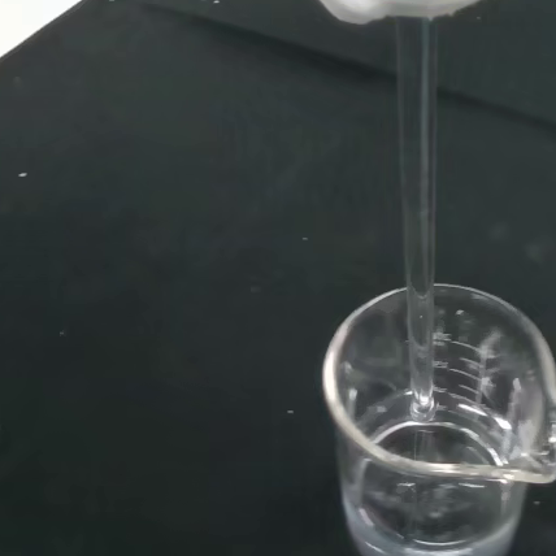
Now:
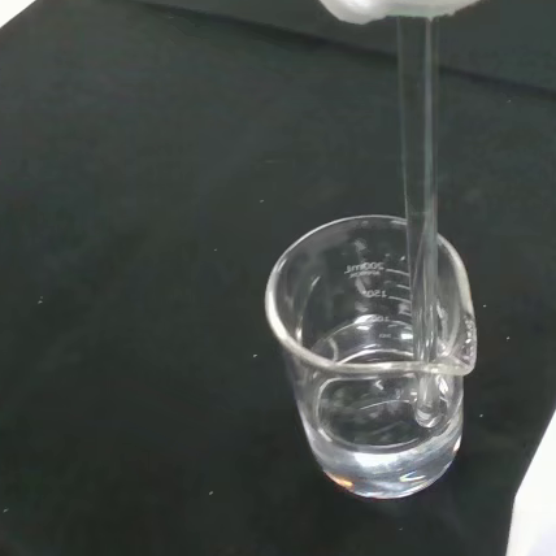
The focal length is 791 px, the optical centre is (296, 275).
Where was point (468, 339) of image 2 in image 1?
[552, 438]
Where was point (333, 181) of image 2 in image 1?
[382, 223]
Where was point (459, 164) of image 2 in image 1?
[519, 215]
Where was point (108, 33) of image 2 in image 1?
[150, 45]
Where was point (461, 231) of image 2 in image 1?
[520, 291]
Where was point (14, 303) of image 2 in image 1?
[34, 331]
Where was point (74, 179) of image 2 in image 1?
[106, 200]
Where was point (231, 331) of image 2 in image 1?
[265, 383]
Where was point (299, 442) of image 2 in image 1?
[335, 514]
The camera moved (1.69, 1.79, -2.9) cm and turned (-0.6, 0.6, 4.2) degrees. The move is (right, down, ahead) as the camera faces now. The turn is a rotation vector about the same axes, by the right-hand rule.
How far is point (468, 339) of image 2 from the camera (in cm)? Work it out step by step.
Same point in image 1: (552, 438)
Lens distortion: small
Corrected for the turn = (552, 438) rotated by (0.6, -0.6, -4.2) degrees = (553, 410)
Parallax in x = 553 − 468 = 85 px
Pixels from centre = 553 − 296 = 257 px
Depth = (focal length × move right − pixels from centre × move ahead) ÷ parallax = (791 × 1.69 − 257 × (-2.9)) ÷ 85 = (1336.79 − (-745.3)) ÷ 85 = 2082.09 ÷ 85 = 24.5 cm
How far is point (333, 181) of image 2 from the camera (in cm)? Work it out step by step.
Same point in image 1: (382, 223)
Lens distortion: small
Corrected for the turn = (382, 223) rotated by (0.6, -0.6, -4.2) degrees = (369, 209)
Parallax in x = 369 − 333 = 36 px
Pixels from centre = 369 − 296 = 73 px
Depth = (focal length × move right − pixels from centre × move ahead) ÷ parallax = (791 × 1.69 − 73 × (-2.9)) ÷ 36 = (1336.79 − (-211.7)) ÷ 36 = 1548.49 ÷ 36 = 43.0 cm
